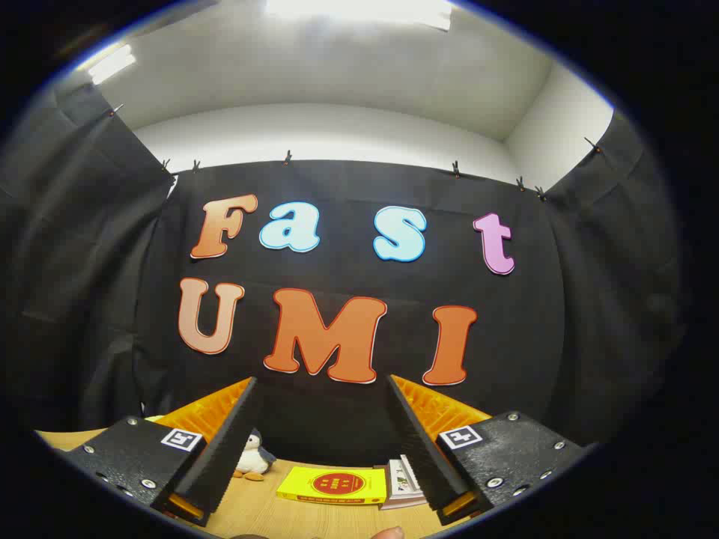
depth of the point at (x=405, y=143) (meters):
1.53
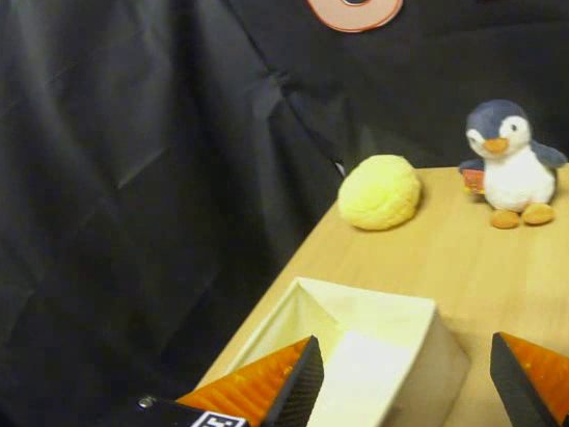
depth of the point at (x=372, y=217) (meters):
0.58
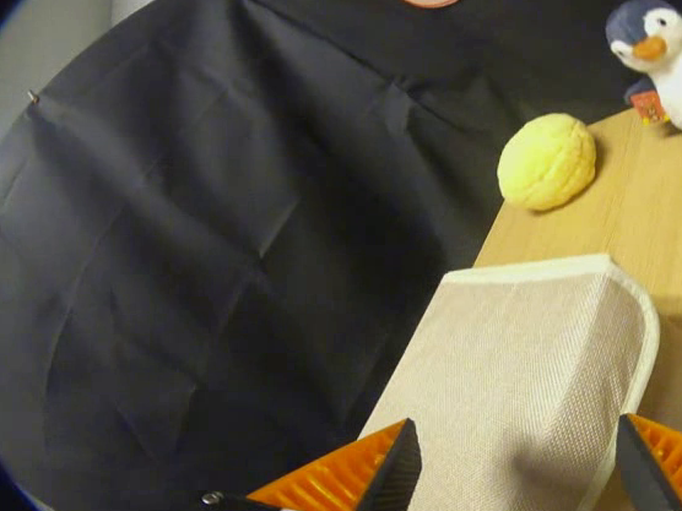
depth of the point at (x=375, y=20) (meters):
0.81
